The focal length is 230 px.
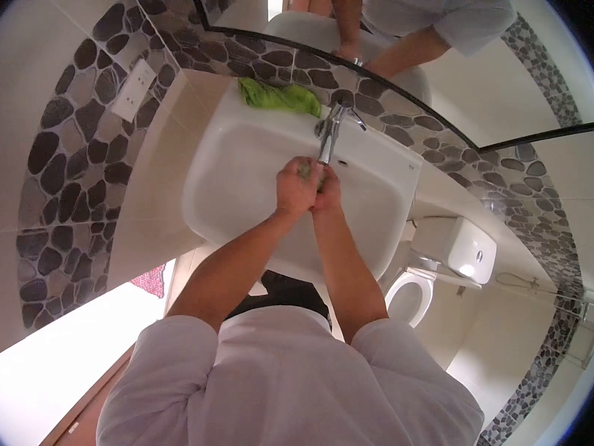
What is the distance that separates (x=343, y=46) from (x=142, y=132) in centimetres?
51.9

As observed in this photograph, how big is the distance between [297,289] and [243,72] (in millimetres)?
766

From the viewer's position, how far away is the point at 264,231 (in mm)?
408

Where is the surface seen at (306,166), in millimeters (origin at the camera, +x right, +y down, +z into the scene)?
(19, -105, 416)

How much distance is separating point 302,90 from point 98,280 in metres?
0.627

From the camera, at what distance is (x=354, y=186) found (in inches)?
20.10

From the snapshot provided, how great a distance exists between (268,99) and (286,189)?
19.7cm

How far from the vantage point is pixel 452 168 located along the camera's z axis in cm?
45.8

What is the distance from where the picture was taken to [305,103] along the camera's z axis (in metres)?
0.420

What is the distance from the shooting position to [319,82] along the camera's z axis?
1.211 ft

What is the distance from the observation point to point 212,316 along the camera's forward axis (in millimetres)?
316

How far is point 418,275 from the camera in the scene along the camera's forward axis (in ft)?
3.490

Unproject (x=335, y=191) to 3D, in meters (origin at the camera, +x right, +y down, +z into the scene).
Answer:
(0.079, -0.065, 0.466)

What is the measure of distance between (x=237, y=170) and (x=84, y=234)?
0.359m

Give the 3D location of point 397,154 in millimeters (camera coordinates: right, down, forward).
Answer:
(240, -161, 487)

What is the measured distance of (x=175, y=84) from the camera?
432 mm

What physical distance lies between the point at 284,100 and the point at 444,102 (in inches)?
71.91

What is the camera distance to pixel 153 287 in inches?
47.03
